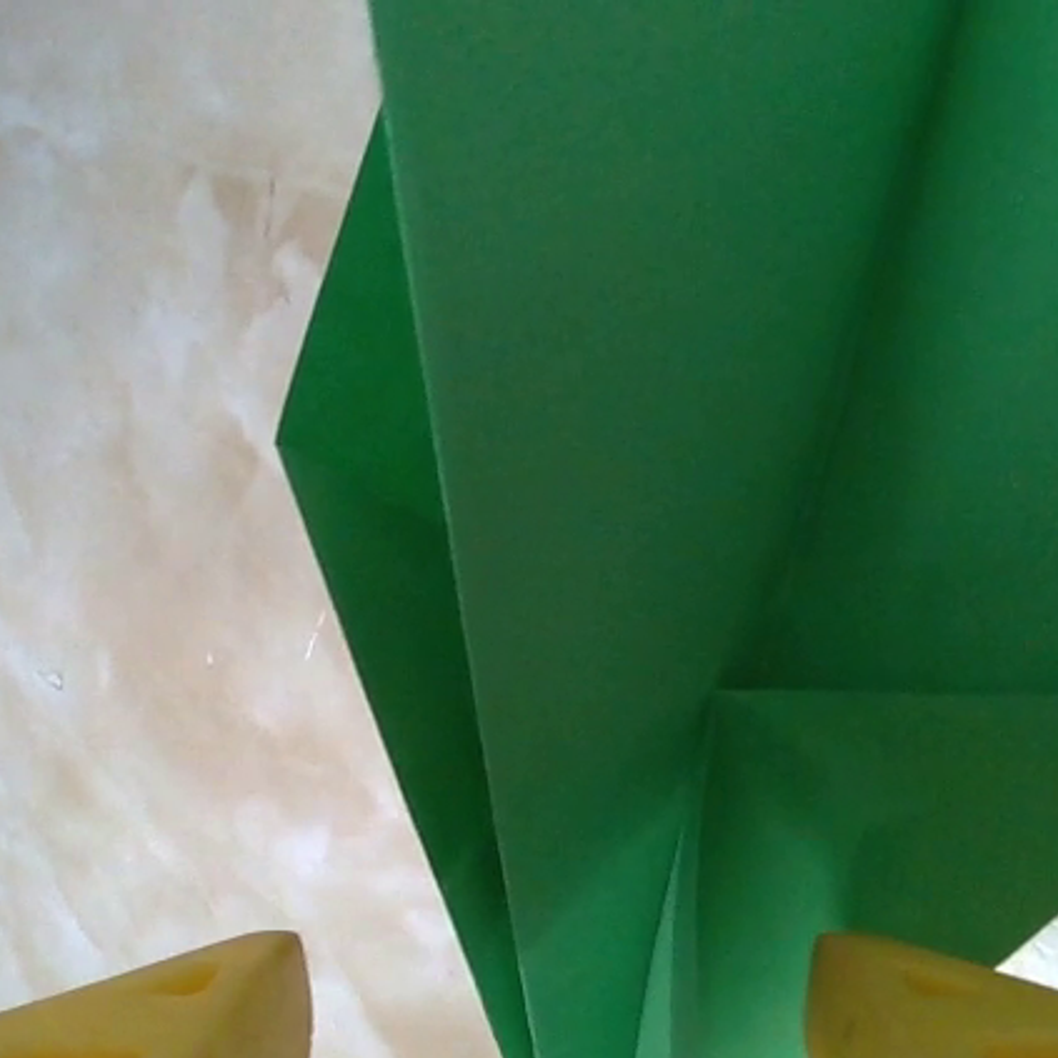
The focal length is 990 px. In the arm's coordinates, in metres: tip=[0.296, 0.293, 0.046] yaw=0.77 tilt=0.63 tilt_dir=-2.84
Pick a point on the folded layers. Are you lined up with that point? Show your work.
Folded layers: pixel (754, 451)
Where the gripper would land, going straight down: (603, 944)
Gap right in the image ≈ 0.012 m
Gap up in the image ≈ 0.050 m
Image right, in the arm's axes = (cos(yaw), sin(yaw)) = (cos(0.77), sin(0.77)) = (0.718, 0.696)
Image up, in the arm's axes = (-sin(yaw), cos(yaw)) = (-0.696, 0.718)
Move = gap right × image right + gap up × image up = 0.012 × (0.718, 0.696) + 0.050 × (-0.696, 0.718) = (-0.026, 0.044) m
Target = tip + move = (0.296, 0.293) + (-0.026, 0.044) = (0.270, 0.337) m
Length of the move = √((-0.026)² + 0.044²) = 0.051 m
Lined up (within 0.02 m)? 0.051 ≥ 0.02, so no
